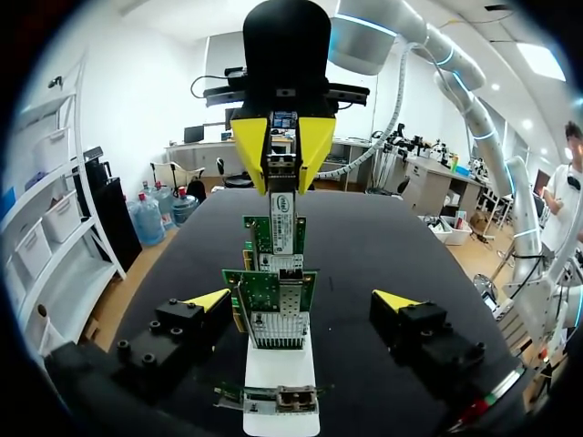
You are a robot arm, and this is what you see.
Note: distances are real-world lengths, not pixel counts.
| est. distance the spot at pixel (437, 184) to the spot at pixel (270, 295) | 208cm |
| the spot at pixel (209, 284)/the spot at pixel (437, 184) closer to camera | The spot at pixel (209, 284) |
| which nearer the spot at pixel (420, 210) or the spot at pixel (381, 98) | The spot at pixel (420, 210) |
